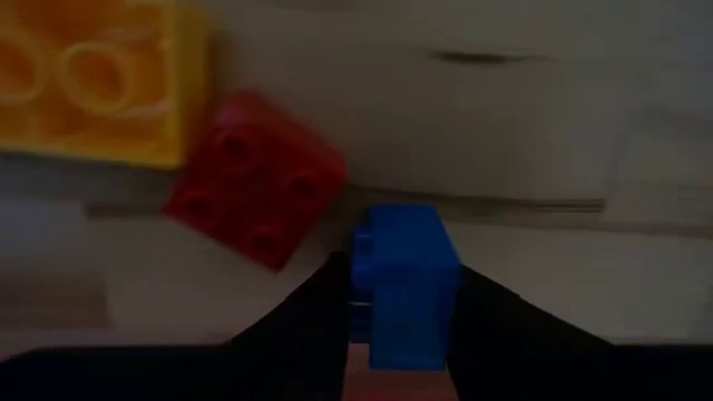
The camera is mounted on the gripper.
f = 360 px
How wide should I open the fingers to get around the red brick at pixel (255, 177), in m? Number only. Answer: 0.031
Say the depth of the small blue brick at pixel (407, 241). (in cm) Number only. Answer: 8.6
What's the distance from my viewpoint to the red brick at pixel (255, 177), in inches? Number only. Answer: 3.1
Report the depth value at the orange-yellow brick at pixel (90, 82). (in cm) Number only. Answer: 7.1
